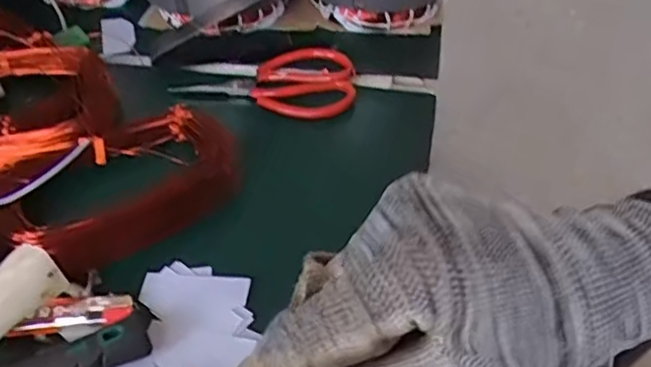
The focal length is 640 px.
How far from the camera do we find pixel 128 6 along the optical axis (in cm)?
67.4

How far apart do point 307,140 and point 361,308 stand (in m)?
0.35

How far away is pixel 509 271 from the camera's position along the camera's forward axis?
7.31 inches

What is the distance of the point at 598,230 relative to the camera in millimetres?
212

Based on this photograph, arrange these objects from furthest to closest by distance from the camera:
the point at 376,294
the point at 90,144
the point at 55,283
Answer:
the point at 90,144, the point at 55,283, the point at 376,294

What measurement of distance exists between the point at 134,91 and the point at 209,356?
0.28m

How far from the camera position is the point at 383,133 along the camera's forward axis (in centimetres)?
51.5

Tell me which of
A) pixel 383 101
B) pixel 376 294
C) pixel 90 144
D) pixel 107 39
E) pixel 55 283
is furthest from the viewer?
pixel 107 39

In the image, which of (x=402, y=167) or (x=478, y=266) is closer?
(x=478, y=266)

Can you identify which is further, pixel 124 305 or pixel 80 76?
pixel 80 76

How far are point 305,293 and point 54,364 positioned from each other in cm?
22.5

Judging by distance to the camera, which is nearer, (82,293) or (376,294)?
(376,294)

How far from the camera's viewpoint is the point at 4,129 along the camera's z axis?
497 millimetres

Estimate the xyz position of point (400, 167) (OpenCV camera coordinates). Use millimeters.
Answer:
(61, -13, 513)

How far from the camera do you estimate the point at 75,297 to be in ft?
1.32

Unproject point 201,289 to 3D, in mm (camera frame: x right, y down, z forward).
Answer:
(-80, 68, 411)

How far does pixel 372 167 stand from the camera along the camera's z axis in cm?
51.7

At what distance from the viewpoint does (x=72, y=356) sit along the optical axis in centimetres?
35.9

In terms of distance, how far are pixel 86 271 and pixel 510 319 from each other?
0.32 metres

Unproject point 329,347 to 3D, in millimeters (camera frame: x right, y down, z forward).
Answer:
(1, 47, 182)

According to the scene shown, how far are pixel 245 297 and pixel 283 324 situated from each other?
0.740 ft

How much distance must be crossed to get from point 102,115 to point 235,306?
213 mm

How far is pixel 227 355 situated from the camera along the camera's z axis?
0.38m
